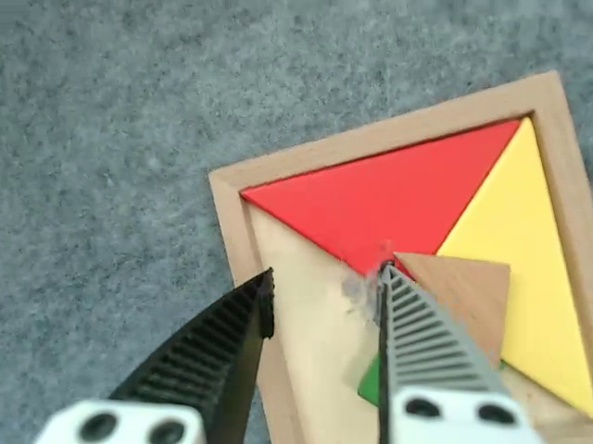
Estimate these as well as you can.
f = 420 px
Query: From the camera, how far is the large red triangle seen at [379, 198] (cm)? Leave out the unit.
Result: 14.0
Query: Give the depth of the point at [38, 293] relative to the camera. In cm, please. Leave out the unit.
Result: 17.7
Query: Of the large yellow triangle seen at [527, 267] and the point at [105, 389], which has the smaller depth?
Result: large yellow triangle seen at [527, 267]
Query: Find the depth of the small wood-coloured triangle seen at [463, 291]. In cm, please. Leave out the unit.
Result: 13.4
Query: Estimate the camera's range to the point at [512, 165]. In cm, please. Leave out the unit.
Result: 13.2
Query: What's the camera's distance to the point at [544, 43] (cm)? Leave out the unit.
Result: 13.8
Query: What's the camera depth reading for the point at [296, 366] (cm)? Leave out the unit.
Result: 15.2
